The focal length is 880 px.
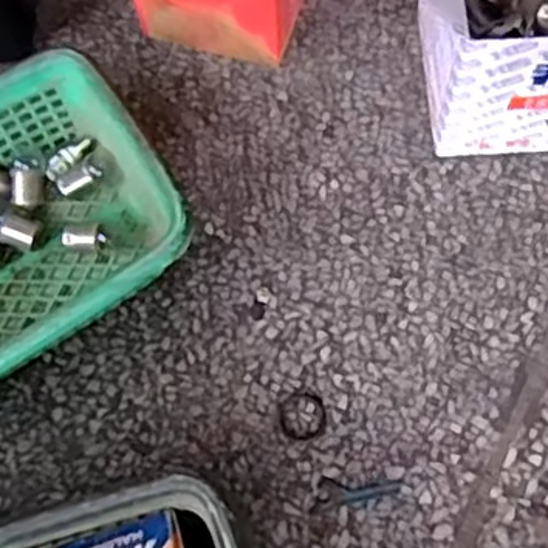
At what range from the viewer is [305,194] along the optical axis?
437mm

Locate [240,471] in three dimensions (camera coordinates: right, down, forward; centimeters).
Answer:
(-1.5, 8.6, 39.4)

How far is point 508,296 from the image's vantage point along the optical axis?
41.5 cm

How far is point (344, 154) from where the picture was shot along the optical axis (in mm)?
444

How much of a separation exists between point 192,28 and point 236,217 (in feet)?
0.34

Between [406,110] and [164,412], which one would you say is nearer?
[164,412]

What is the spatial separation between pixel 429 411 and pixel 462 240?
0.08m

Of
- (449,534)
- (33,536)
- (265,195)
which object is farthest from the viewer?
(265,195)

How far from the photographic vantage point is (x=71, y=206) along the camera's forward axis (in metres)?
0.44

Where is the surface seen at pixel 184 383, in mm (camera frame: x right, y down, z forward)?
(-41, 50, 409)

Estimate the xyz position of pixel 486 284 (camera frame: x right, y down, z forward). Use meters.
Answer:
(0.100, 0.004, 0.418)

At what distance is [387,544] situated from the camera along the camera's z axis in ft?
1.25

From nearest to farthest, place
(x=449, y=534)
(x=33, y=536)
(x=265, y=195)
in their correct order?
(x=33, y=536)
(x=449, y=534)
(x=265, y=195)

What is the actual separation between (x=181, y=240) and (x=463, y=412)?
0.15 meters

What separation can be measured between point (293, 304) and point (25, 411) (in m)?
0.13

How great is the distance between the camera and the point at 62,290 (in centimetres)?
42.4

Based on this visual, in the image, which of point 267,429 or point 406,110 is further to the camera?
point 406,110

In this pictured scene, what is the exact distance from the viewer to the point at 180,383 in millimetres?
409

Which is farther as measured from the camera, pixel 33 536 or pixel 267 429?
pixel 267 429

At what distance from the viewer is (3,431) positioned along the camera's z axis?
0.40m

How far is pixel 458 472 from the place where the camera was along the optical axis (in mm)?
390

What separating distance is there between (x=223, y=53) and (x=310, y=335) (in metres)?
0.16

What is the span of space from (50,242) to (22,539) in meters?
0.15
